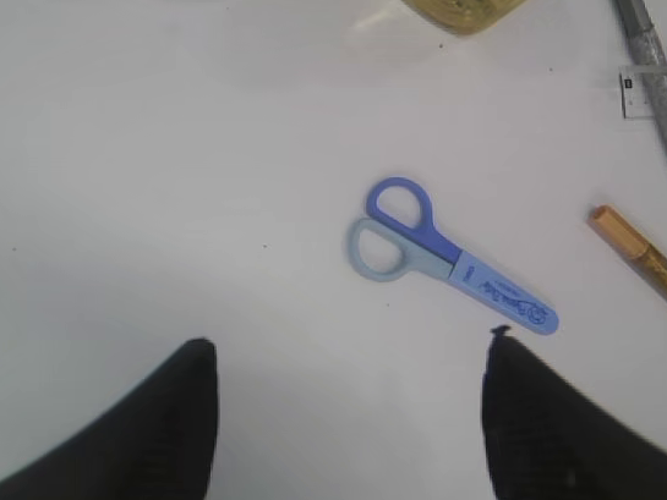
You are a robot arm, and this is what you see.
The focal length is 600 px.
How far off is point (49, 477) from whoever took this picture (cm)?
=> 7.4 centimeters
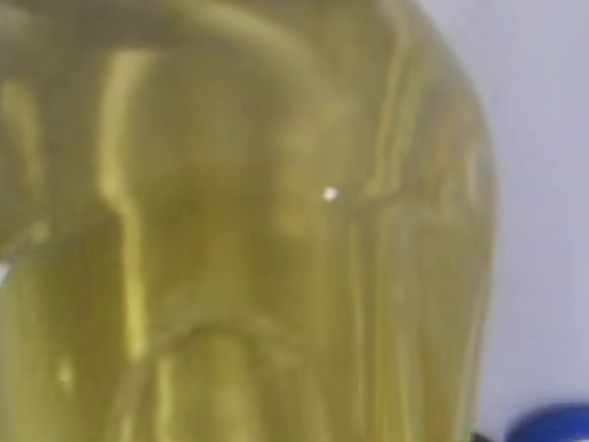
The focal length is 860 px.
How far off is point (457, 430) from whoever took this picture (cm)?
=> 16.1 centimeters
